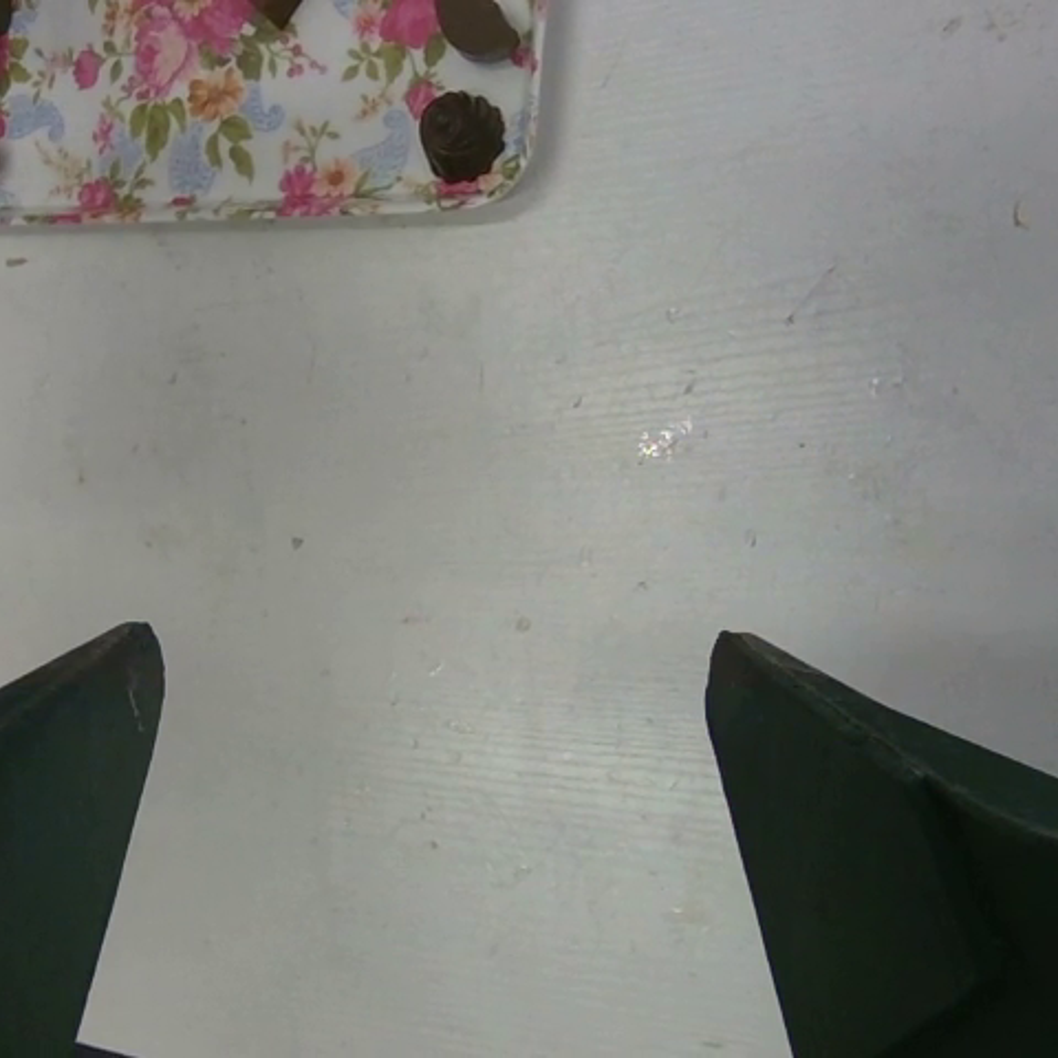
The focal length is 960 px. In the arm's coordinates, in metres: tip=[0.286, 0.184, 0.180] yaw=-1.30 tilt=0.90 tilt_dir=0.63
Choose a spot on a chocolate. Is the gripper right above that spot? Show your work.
Chocolate: pixel (461, 122)
Spot straight below the gripper: (659, 559)
Offset right in the image ≈ -0.063 m
Offset up in the image ≈ 0.142 m
Image right, in the arm's axes = (cos(yaw), sin(yaw)) = (cos(-1.30), sin(-1.30)) = (0.267, -0.964)
Image up, in the arm's axes = (-sin(yaw), cos(yaw)) = (0.964, 0.267)
Move = offset right * image right + offset up * image up = -0.063 * (0.267, -0.964) + 0.142 * (0.964, 0.267) = (0.120, 0.099) m
Target = tip + move = (0.286, 0.184) + (0.120, 0.099) = (0.406, 0.283) m
Distance to move = sqrt(0.120^2 + 0.099^2) = 0.156 m
Lined up (within 0.02 m)? 0.156 >= 0.02, so no
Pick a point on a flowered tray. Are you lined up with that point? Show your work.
Flowered tray: pixel (164, 111)
Spot straight below the gripper: (659, 559)
Offset right in the image ≈ -0.196 m
Offset up in the image ≈ 0.170 m
Image right, in the arm's axes = (cos(yaw), sin(yaw)) = (cos(-1.30), sin(-1.30)) = (0.267, -0.964)
Image up, in the arm's axes = (-sin(yaw), cos(yaw)) = (0.964, 0.267)
Move = offset right * image right + offset up * image up = -0.196 * (0.267, -0.964) + 0.170 * (0.964, 0.267) = (0.112, 0.234) m
Target = tip + move = (0.286, 0.184) + (0.112, 0.234) = (0.398, 0.418) m
Distance to move = sqrt(0.112^2 + 0.234^2) = 0.259 m
Lined up (within 0.02 m)? 0.259 >= 0.02, so no
